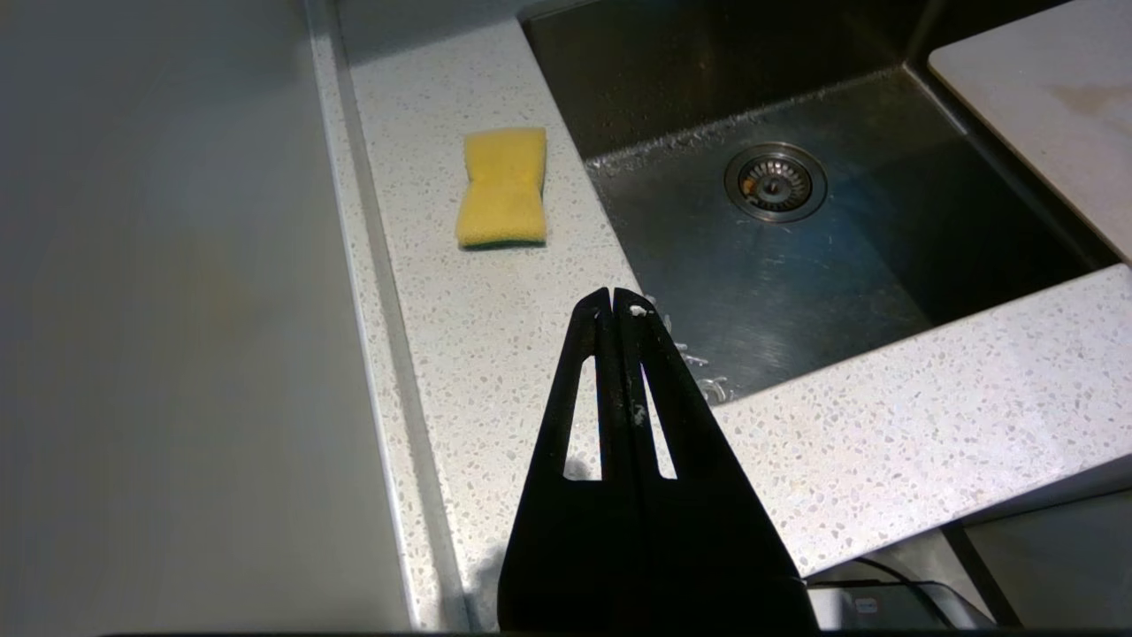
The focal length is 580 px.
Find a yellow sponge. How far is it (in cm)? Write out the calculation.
Pixel: (500, 219)
Opposite edges: (469, 187), (541, 187)
Span in pixels = 541 - 469 = 72 px
True span ≈ 5.2 cm
Depth = focal length · true span / span in pixels = 580 · 5.2 / 72 = 41.9 cm
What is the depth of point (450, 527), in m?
0.33
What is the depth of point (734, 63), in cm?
60.4
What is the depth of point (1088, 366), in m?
0.34
